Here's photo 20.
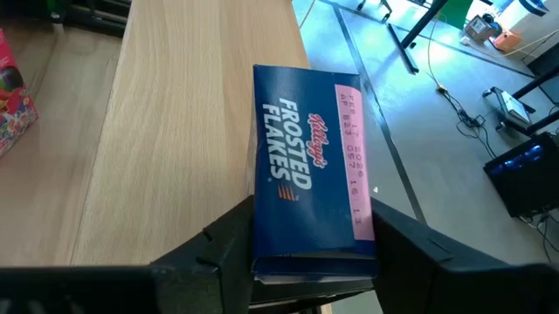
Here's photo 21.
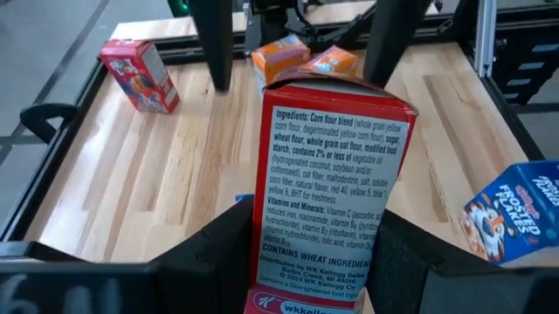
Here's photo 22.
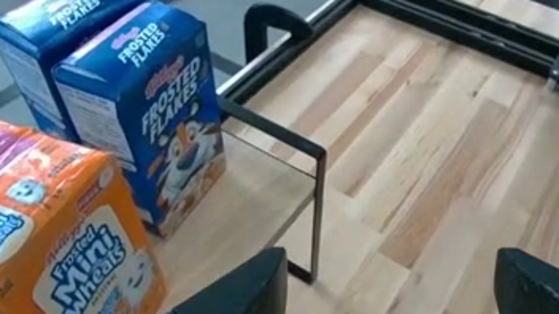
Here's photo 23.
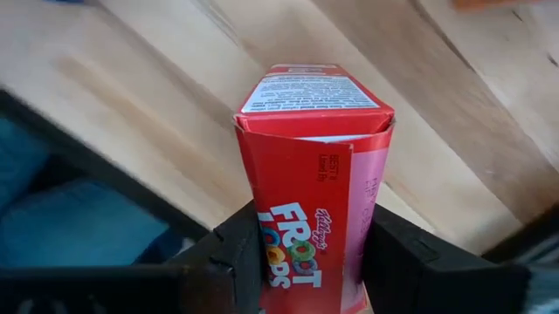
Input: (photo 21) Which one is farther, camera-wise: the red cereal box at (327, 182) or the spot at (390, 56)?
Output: spot at (390, 56)
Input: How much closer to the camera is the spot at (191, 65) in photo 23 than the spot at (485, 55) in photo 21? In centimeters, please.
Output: 31.8
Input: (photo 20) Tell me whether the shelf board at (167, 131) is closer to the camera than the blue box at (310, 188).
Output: No.
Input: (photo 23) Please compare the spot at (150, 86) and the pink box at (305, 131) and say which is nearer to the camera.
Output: pink box at (305, 131)
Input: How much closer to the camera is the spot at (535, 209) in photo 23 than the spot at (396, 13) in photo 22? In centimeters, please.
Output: 53.2
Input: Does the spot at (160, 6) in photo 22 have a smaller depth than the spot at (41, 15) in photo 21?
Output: Yes.
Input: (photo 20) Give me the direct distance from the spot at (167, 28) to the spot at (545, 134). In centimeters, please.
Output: 268.4
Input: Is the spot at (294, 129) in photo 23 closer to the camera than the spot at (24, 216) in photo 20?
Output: Yes.
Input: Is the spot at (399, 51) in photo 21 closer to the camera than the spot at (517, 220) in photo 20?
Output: Yes.
